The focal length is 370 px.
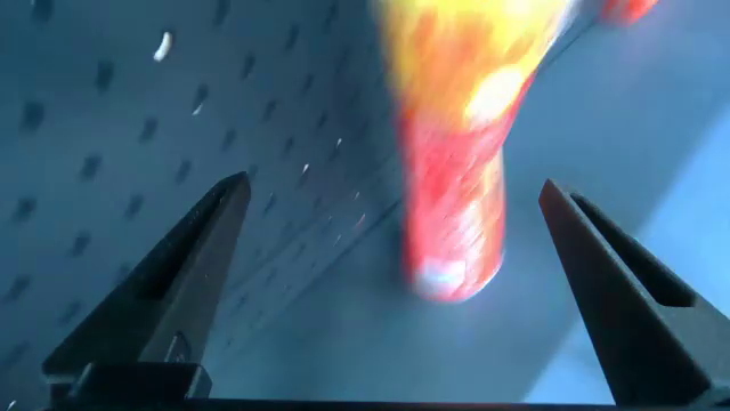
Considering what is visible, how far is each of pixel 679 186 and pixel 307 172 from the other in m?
0.283

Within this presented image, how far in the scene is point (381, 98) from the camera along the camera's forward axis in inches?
9.12

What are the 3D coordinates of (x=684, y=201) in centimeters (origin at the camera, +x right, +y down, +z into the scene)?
(23.8, -0.6, 27.8)

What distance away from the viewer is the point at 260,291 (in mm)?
240

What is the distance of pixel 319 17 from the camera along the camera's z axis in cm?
17.4

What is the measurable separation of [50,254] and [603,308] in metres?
0.186

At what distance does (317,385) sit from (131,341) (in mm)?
196

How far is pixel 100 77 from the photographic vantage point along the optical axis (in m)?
0.125

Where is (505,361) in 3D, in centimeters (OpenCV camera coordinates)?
(8.8, 9.5, 23.3)

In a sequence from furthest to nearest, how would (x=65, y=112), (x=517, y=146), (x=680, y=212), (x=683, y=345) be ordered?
(x=517, y=146), (x=680, y=212), (x=65, y=112), (x=683, y=345)

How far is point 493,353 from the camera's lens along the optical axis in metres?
0.237

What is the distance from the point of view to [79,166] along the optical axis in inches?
5.26

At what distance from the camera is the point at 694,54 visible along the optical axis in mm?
379

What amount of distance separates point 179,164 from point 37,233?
55 millimetres

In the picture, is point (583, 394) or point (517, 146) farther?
point (517, 146)

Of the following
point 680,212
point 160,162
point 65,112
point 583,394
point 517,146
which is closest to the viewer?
point 65,112

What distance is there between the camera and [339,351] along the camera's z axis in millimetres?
253

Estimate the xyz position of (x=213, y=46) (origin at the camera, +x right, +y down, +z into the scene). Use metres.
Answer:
(-0.060, -0.064, 0.146)

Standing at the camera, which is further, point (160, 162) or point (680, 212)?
point (680, 212)

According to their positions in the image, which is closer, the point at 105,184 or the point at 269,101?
the point at 105,184

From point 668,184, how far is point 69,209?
1.242ft

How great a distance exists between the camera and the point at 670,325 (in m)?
0.073

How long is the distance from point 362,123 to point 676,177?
0.837 feet
